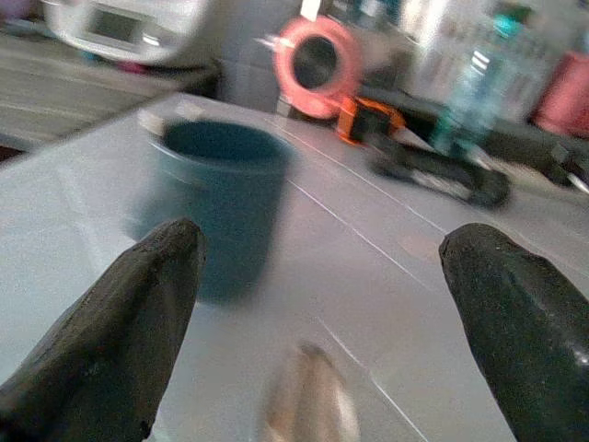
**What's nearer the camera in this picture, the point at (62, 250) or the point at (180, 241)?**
The point at (180, 241)

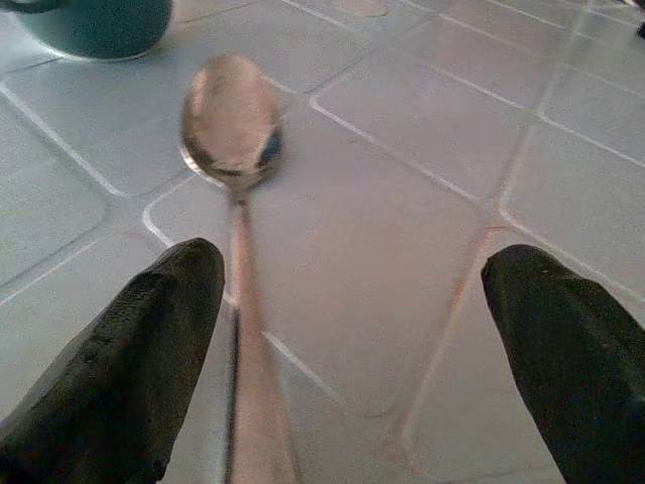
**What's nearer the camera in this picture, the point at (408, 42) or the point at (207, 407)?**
The point at (207, 407)

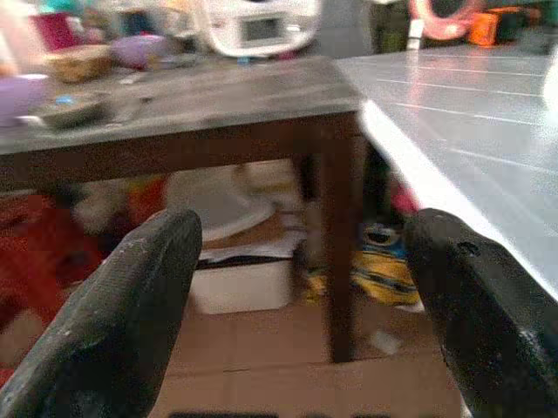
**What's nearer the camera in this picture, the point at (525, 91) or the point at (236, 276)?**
The point at (525, 91)

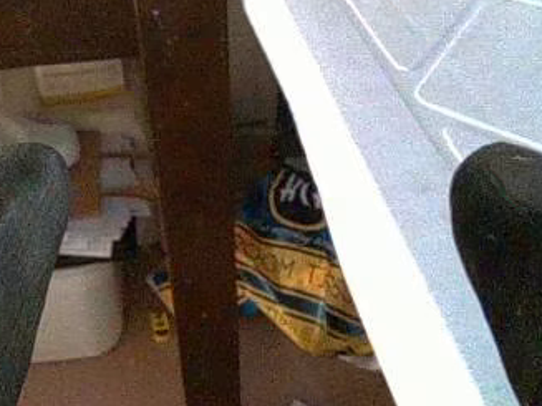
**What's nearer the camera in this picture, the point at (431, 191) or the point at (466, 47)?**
The point at (431, 191)

